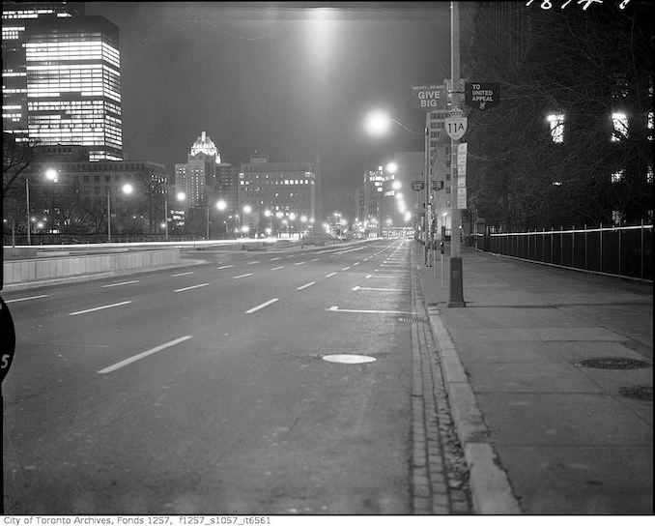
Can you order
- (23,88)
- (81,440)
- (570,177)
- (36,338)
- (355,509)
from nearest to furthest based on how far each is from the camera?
(355,509) < (81,440) < (36,338) < (23,88) < (570,177)

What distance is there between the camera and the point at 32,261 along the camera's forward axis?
25.0 meters

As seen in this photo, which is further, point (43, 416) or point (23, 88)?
point (23, 88)

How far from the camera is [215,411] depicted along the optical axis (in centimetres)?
686

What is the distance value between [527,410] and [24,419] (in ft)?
16.1

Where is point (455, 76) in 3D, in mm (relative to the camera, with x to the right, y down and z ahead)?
(2955, -4293, 15172)

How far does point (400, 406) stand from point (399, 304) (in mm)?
11328

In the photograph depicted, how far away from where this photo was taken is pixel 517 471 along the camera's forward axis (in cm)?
469

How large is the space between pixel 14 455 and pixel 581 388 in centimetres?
570

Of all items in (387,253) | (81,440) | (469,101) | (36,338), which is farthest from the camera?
(387,253)

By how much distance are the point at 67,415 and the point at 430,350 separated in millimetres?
6145

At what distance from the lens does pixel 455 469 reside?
519 cm

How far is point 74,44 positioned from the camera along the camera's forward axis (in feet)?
90.2

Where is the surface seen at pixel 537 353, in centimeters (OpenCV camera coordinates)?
(303, 130, 948)

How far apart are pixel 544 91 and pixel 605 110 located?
2204 millimetres

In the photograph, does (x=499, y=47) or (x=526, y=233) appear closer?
(x=499, y=47)

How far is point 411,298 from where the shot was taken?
20.1 meters

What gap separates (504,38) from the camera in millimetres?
28562

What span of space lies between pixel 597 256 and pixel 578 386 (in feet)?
62.2

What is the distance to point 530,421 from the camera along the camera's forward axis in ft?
19.6

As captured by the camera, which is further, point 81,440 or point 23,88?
point 23,88

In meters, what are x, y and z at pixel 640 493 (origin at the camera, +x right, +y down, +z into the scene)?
(2.01, 1.48, 4.21)

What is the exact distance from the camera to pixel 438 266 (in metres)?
35.8
